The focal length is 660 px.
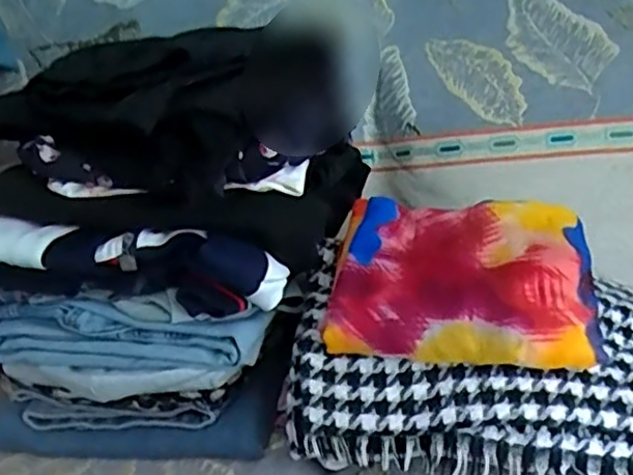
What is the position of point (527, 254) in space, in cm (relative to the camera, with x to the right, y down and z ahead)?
(18.2, 1.5, 56.4)

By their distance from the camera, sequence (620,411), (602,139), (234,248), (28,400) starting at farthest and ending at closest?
(602,139) → (28,400) → (234,248) → (620,411)

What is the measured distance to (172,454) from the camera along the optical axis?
0.61 m

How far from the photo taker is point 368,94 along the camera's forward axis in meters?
0.83

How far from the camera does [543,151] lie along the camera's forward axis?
74.0cm

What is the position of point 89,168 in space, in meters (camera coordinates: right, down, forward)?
(-0.196, -0.060, 0.580)

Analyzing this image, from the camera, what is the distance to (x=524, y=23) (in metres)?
0.81

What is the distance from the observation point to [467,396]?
0.51m

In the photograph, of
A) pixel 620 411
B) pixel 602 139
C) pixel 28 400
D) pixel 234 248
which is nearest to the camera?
pixel 620 411

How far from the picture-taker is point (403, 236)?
61.0cm

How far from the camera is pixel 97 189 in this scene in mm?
603

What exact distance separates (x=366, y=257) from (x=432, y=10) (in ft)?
1.38

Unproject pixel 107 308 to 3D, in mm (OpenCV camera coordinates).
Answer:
(-189, 64, 605)

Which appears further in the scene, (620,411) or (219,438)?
(219,438)

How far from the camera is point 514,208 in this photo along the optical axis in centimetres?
57.9

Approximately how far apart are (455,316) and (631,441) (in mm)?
169

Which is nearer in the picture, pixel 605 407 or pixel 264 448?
pixel 605 407

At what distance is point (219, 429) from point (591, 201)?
0.47 m

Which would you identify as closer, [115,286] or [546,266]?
[546,266]

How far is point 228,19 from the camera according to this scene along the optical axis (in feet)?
2.88

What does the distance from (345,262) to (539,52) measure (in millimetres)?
399

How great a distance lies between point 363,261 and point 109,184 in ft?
0.77

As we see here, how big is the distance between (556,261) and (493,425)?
0.15m
